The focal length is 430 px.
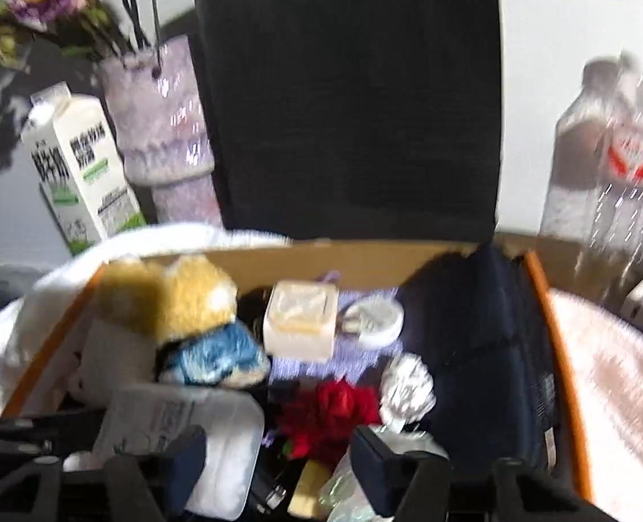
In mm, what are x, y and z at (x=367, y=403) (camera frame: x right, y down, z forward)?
(25, 73, 209)

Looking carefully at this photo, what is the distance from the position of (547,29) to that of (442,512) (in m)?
0.42

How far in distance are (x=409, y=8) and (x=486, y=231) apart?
7.59 inches

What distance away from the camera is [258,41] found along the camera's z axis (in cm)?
32.1

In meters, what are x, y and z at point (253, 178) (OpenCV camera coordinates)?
(-0.062, -0.079, 0.395)

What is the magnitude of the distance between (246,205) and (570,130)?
0.34 metres

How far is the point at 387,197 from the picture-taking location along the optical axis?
1.195 ft

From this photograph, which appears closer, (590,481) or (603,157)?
(590,481)

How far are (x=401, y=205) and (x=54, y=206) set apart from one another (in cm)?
37.2

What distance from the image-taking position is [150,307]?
9.85 inches

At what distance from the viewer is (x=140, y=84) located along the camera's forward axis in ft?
1.16

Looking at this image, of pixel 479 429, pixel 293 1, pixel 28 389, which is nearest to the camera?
pixel 479 429

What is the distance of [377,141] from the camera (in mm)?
341

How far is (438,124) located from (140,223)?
352mm

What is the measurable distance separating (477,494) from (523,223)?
0.43 meters

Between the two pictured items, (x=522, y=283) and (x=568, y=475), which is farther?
(x=522, y=283)

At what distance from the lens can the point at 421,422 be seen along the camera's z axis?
0.21 metres

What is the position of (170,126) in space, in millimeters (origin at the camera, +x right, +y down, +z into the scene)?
(-142, -135, 381)

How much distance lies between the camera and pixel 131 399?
20.1cm

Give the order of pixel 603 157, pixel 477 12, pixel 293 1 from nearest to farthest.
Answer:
pixel 477 12
pixel 293 1
pixel 603 157

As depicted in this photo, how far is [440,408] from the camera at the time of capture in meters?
0.20

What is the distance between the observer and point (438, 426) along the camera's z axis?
19.3 centimetres

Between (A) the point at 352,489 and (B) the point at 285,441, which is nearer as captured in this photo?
(A) the point at 352,489
